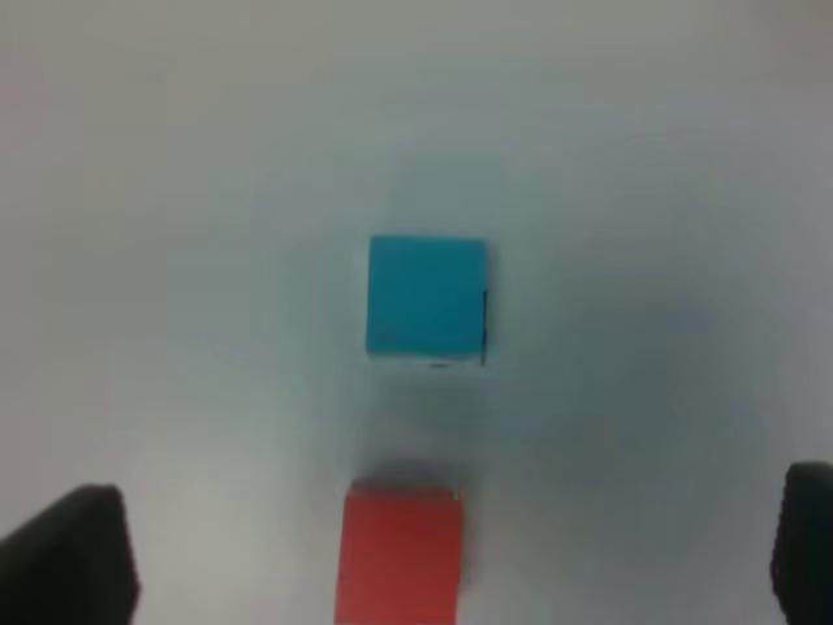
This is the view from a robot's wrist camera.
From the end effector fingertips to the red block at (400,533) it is 6 inches.
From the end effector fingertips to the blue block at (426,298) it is 6 inches.
